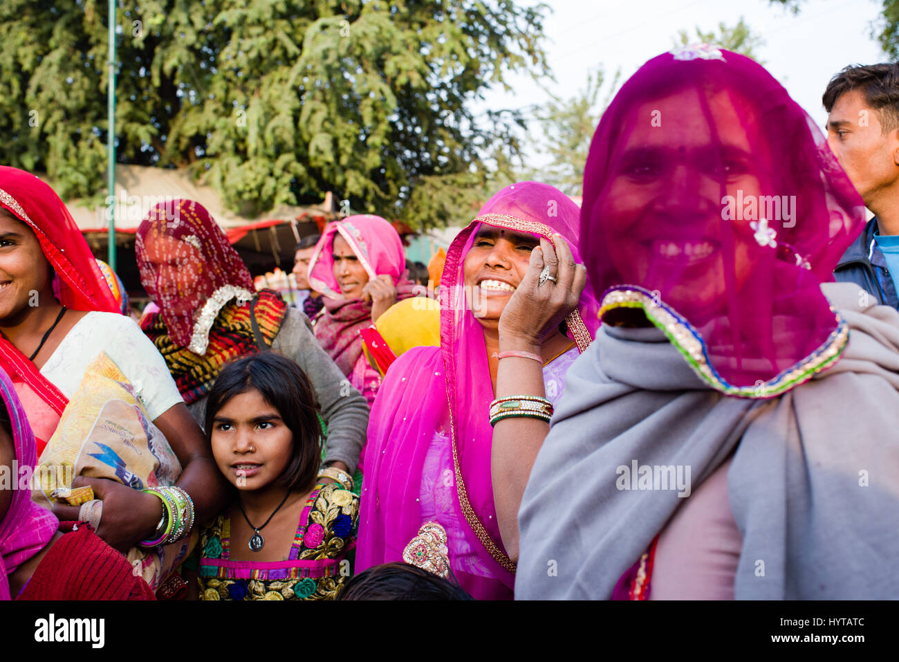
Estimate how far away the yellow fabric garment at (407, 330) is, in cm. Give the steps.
Edges: (375, 325), (440, 325)
Real size ~ 28.6 cm
Apparent size = 440 - 375 = 65 px
Focal length ~ 700 px
Distance = focal length * real size / apparent size = 700 * 28.6 / 65 = 308.0 cm
